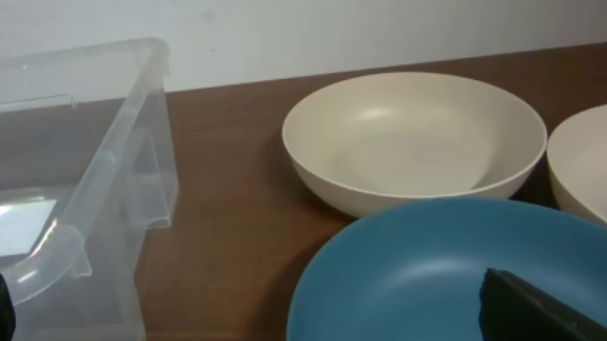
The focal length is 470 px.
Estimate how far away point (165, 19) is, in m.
0.601
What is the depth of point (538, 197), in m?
0.350
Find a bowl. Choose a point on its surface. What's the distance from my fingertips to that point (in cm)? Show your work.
Where the fingertips would meet: at (233, 299), depth: about 9.5 cm
Bowl: at (400, 138), depth: about 45.0 cm
Ahead = object depth - fingertip depth = 45.0 - 9.5 = 35.5 cm
Right of the fingertips: about 16.0 cm
Down from the fingertips: about -2.5 cm
Distance = sqrt(ahead^2 + right^2 + down^2) = sqrt(35.5^2 + 16.0^2 + (-2.5)^2) = 39.0 cm
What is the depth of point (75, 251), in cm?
18.2
